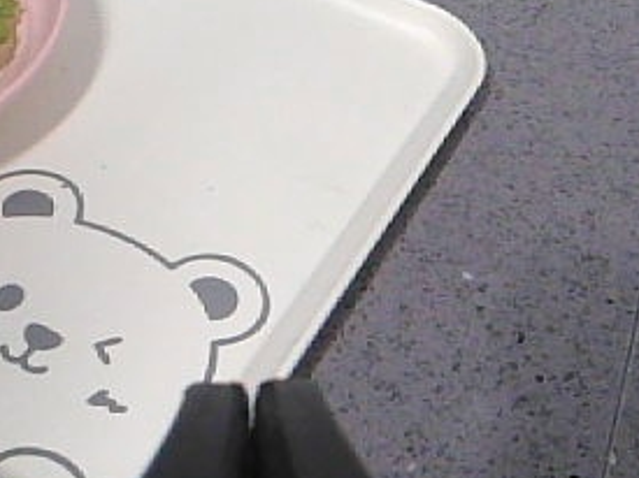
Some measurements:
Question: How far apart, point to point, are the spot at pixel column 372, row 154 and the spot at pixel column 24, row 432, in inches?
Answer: 6.4

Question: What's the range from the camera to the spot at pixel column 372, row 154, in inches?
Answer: 16.2

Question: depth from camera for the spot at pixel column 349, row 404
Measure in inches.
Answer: 13.4

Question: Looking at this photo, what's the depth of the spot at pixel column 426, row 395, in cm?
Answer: 34.6

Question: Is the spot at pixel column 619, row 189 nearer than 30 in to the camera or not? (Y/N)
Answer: Y

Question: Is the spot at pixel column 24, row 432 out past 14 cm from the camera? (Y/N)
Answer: Y

